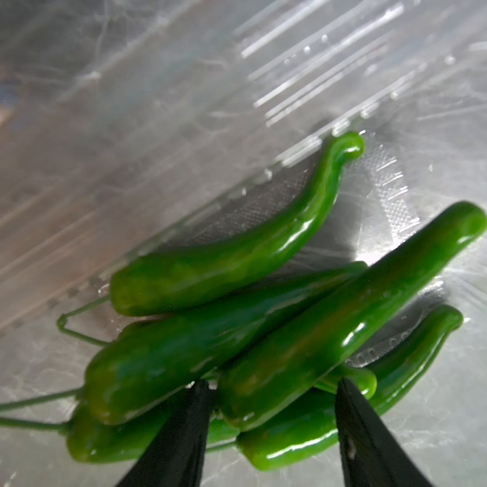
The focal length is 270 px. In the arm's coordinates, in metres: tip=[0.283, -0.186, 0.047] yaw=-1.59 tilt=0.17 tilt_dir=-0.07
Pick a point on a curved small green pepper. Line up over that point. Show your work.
Curved small green pepper: pixel (165, 354)
Spot straight below the gripper: (275, 393)
Gap right in the image ~ -0.035 m
Gap up in the image ~ 0.017 m
Image right, in the arm's axes = (cos(yaw), sin(yaw)) = (cos(-1.59), sin(-1.59)) = (-0.019, -1.000)
Image up, in the arm's axes = (-sin(yaw), cos(yaw)) = (1.000, -0.019)
Move = gap right * image right + gap up * image up = -0.035 * (-0.019, -1.000) + 0.017 * (1.000, -0.019) = (0.018, 0.035) m
Goal = tip + move = (0.283, -0.186) + (0.018, 0.035) = (0.301, -0.151) m
Length of the move = sqrt(0.018**2 + 0.035**2) = 0.039 m
Lined up before the move (within 0.02 m)? 0.039 >= 0.02, so no
